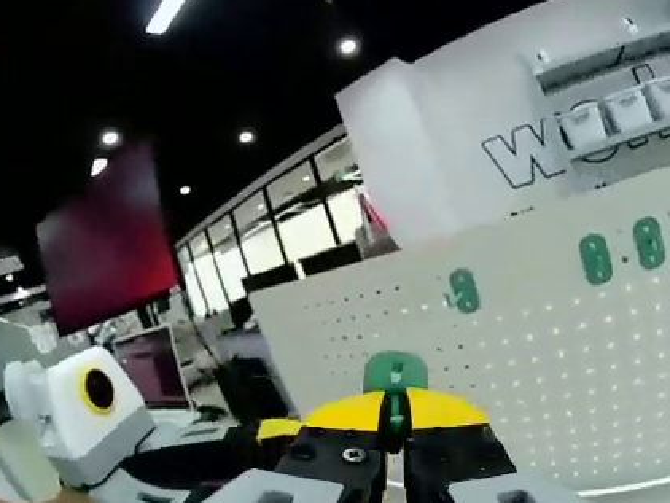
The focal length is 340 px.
farther object (the point at 128,164 | the mounting plate at 599,350) = The point at 128,164
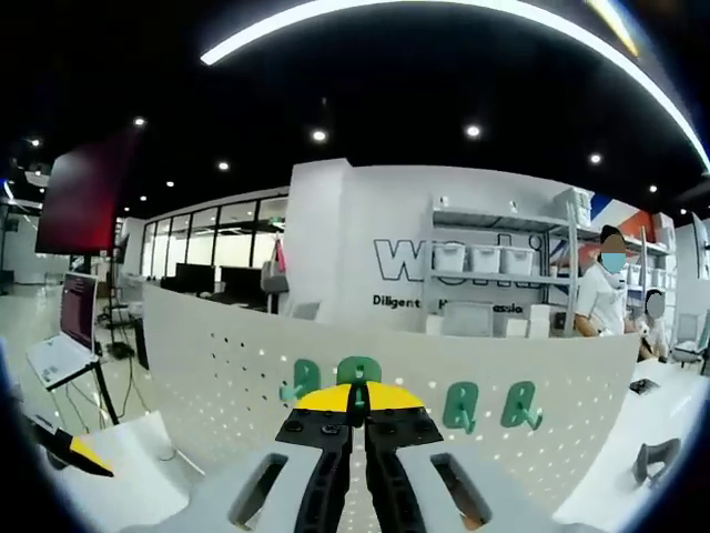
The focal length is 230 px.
farther object (the point at 446,227 | the green hook assembly at 358,366) = The point at 446,227
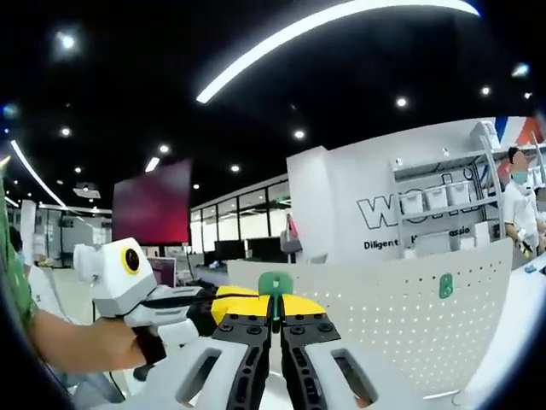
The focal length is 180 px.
farther object (the point at 344,285 | the point at 240,108) = The point at 240,108
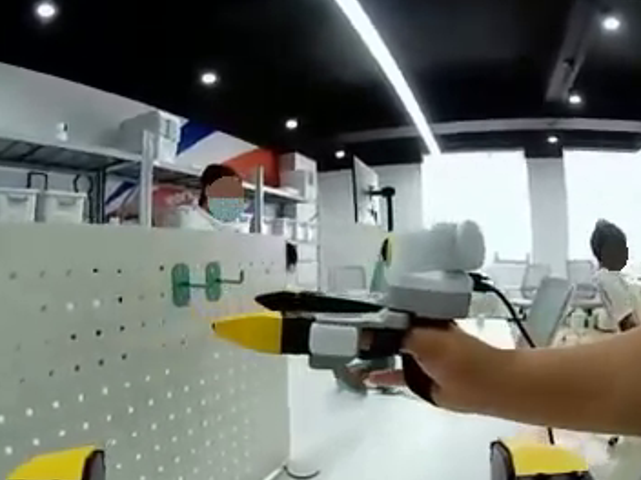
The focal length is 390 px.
farther object (the point at 392,191 | the point at 536,37) = The point at 536,37
